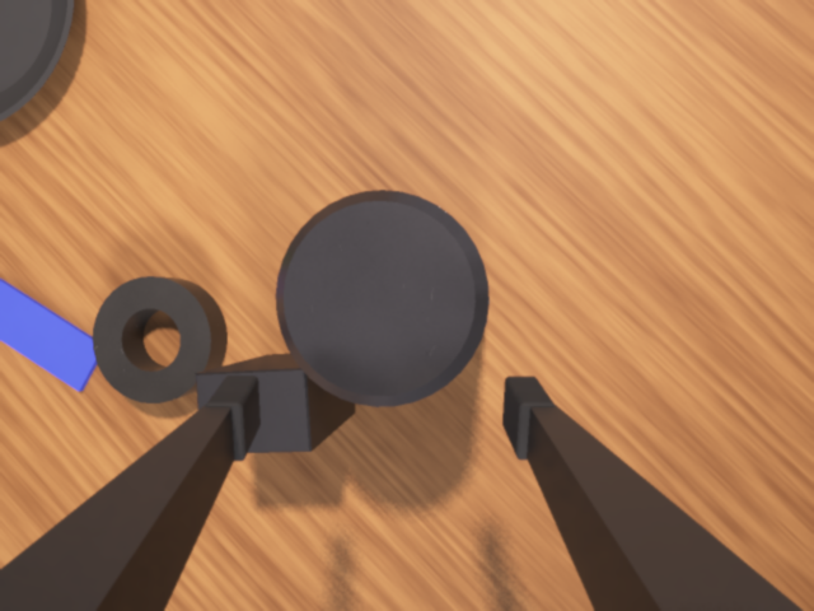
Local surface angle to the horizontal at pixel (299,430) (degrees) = 0
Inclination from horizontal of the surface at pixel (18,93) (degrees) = 28
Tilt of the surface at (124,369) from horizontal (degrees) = 0
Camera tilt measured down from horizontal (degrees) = 82
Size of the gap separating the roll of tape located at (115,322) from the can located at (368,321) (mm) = 73
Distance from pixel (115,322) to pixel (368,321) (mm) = 185
